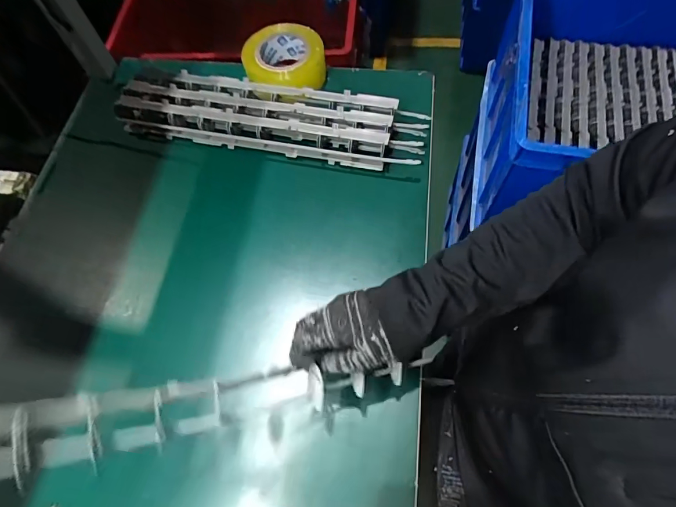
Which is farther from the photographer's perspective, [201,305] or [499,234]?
[201,305]

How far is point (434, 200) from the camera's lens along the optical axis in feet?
4.92

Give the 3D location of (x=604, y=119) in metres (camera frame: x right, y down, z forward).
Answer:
(0.545, -0.275, 0.830)

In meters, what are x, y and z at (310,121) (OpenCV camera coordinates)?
(-0.040, -0.194, 0.596)

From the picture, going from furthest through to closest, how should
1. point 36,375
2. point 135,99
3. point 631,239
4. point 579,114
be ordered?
1. point 579,114
2. point 135,99
3. point 36,375
4. point 631,239

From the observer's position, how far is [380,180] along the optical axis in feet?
1.98

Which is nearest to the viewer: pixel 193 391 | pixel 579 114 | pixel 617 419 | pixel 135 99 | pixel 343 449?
pixel 617 419

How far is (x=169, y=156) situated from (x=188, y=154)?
0.100ft

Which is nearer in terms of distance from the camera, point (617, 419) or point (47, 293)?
point (617, 419)

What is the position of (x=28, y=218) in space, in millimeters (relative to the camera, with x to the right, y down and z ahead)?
(-457, -52, 597)

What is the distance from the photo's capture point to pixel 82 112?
0.69m

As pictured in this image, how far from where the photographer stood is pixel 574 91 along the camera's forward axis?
2.845 feet

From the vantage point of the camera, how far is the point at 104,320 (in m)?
0.53

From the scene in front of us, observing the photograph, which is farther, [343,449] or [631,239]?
[343,449]

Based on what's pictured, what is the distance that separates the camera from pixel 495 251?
375mm

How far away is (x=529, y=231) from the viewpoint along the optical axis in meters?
0.36

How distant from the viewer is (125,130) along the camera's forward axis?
0.66 metres

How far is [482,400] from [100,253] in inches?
21.02

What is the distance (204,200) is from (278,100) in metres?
0.19

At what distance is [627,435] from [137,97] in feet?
2.31

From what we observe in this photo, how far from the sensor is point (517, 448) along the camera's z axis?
34.5 cm

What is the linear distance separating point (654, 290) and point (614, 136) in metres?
0.77

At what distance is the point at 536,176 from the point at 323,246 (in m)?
0.35
